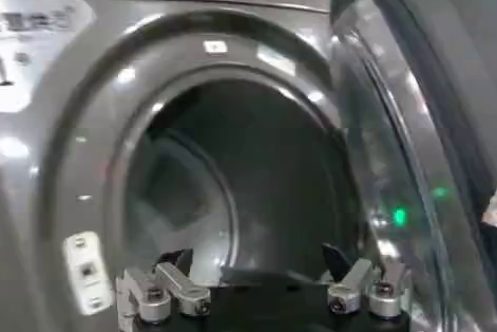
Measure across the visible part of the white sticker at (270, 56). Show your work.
Real span: about 6.7 cm
Endpoints: (257, 50), (294, 68)
Apparent span = sqrt((294 - 257)^2 + (68 - 50)^2) = 41 px
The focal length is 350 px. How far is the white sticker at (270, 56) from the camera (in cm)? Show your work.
Distance = focal length * real span / apparent span = 350 * 6.7 / 41 = 57.2 cm
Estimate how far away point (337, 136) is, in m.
0.582
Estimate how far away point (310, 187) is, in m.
0.577
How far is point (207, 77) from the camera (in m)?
0.482
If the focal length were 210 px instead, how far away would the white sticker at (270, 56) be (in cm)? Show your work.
Distance = focal length * real span / apparent span = 210 * 6.7 / 41 = 34.3 cm
